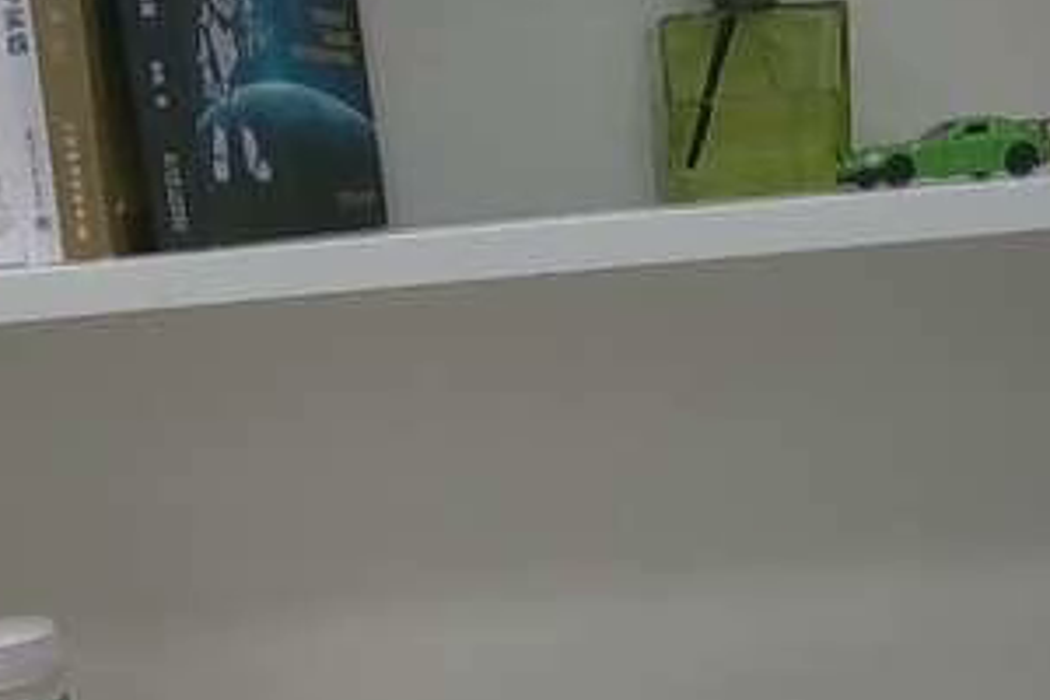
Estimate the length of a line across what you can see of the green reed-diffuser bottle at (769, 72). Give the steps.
Physical size ≈ 8.7 cm
Endpoints: (663, 75), (849, 70)
Size in pixels = √((849 - 663)² + (75 - 70)²) = 186 px
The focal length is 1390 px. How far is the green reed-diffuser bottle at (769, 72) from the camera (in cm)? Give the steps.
Distance = focal length × physical size / size in pixels = 1390 × 8.7 / 186 = 65.0 cm
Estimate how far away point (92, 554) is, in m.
0.74
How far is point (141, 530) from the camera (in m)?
0.74
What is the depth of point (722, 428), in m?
0.73
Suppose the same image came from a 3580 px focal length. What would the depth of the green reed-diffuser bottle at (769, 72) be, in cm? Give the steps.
Distance = focal length × physical size / size in pixels = 3580 × 8.7 / 186 = 167.5 cm
